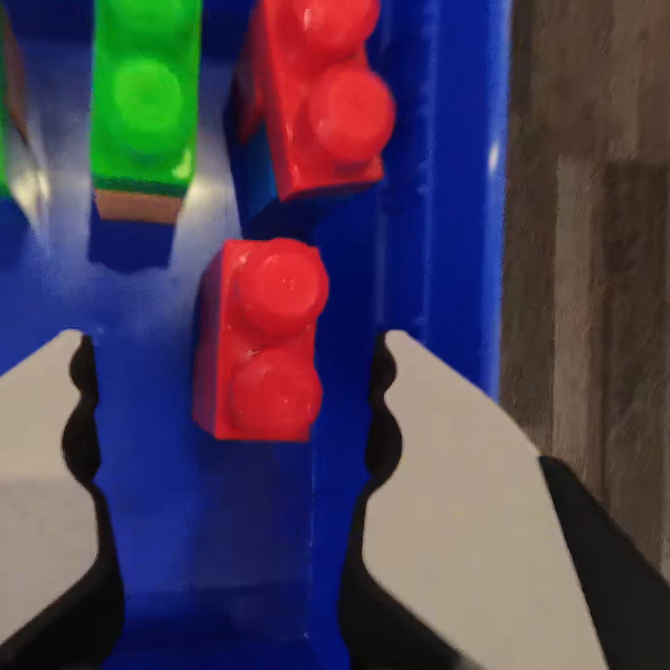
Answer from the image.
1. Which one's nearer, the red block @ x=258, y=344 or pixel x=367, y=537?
pixel x=367, y=537
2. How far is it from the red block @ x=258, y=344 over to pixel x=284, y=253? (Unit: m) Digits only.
0.029
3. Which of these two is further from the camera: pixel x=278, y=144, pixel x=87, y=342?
pixel x=278, y=144
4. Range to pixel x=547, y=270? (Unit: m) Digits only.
1.190
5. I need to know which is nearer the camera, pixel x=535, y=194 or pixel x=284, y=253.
pixel x=284, y=253
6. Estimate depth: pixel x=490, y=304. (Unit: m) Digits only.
0.162
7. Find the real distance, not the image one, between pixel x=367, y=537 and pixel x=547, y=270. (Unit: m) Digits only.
1.186
